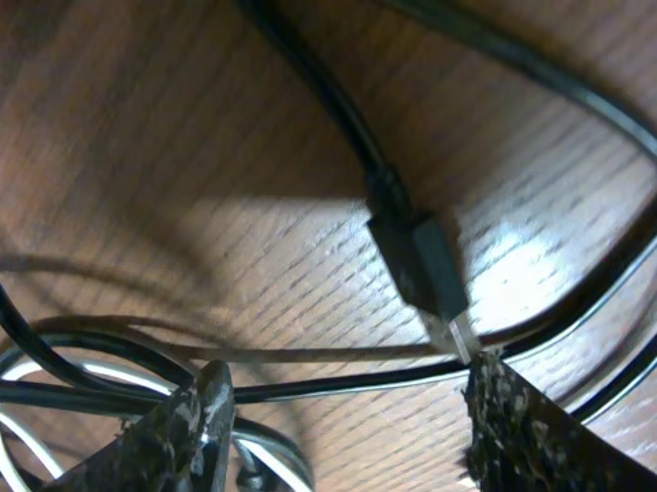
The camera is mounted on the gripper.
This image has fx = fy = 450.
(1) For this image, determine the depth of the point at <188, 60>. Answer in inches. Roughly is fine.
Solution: About 3 in
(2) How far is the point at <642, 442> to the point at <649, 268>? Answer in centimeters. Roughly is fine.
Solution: About 6 cm
